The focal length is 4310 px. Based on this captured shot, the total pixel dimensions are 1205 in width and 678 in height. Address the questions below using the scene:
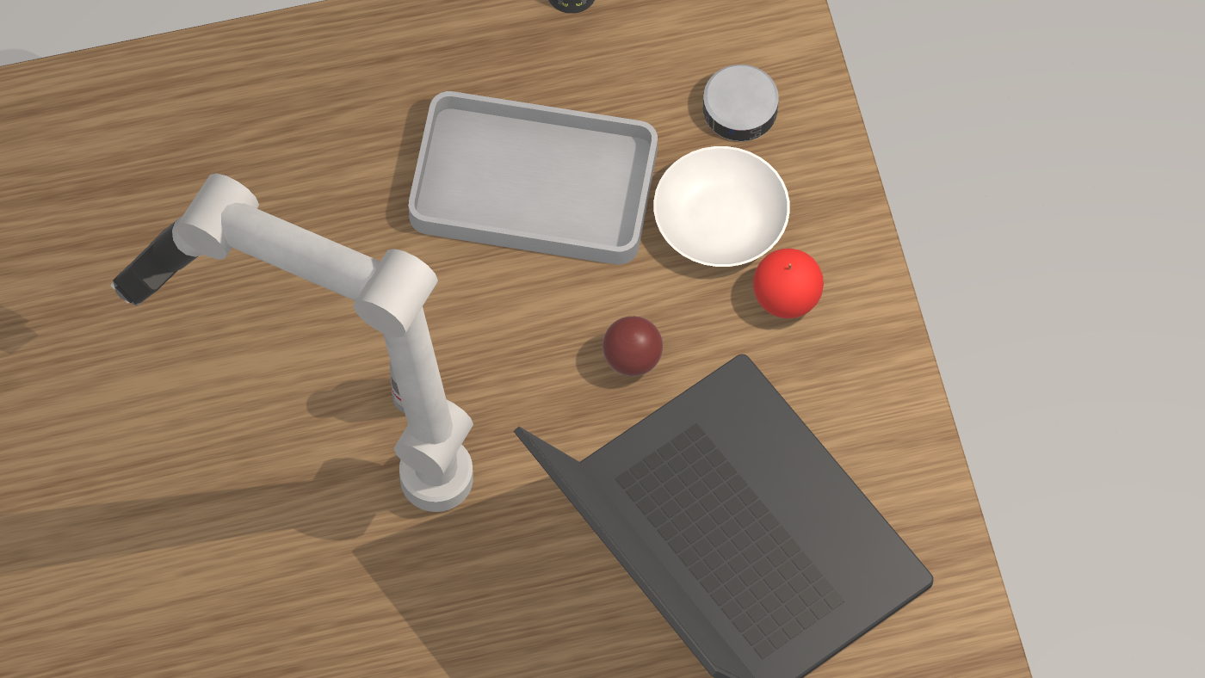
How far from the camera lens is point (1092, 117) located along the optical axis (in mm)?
5988

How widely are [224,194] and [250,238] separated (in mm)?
62

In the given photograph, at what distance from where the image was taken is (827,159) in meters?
4.878

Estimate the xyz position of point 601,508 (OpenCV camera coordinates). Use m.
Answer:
(-0.001, 0.179, 4.564)

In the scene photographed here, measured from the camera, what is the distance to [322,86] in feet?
16.129

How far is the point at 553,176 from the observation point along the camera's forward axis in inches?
191.46

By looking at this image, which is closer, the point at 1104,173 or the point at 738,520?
the point at 738,520

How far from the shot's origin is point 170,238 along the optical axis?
4508mm

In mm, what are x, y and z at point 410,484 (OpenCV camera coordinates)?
(-207, 158, 4661)

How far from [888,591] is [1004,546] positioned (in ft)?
3.584

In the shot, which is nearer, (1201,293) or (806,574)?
(806,574)

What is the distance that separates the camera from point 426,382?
14.605 feet

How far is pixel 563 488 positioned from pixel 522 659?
0.775 feet

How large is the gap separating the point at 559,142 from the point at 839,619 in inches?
25.95

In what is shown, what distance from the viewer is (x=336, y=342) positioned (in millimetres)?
4774

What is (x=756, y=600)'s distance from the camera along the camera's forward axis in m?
4.629
